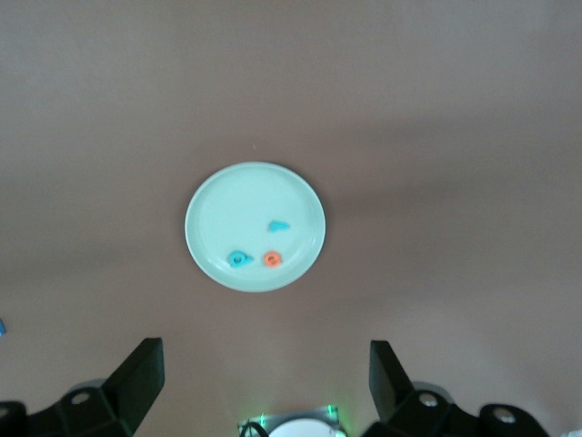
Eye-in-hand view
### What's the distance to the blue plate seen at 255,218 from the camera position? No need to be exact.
52 cm

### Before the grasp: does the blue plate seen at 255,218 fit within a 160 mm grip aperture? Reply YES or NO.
NO

